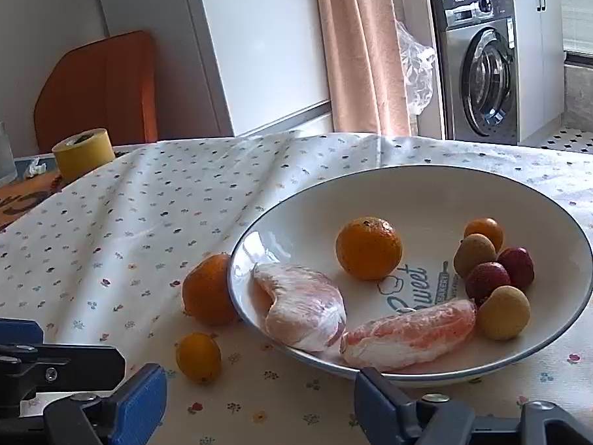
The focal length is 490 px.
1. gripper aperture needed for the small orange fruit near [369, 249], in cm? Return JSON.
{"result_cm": 4.0}
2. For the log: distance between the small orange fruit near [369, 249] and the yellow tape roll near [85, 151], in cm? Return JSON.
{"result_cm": 44.6}
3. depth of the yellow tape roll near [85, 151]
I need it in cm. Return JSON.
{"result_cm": 59.3}
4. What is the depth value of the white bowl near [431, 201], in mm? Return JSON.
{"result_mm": 325}
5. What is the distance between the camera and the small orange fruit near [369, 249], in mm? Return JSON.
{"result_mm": 279}
